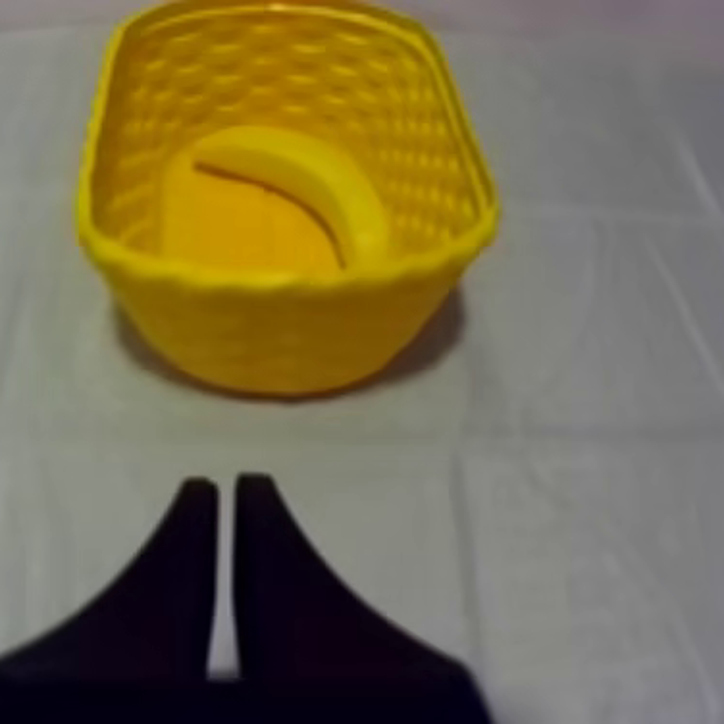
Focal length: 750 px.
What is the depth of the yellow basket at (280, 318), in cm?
31.6
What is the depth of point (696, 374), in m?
0.377
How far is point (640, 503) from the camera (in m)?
0.336
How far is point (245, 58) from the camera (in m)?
0.422
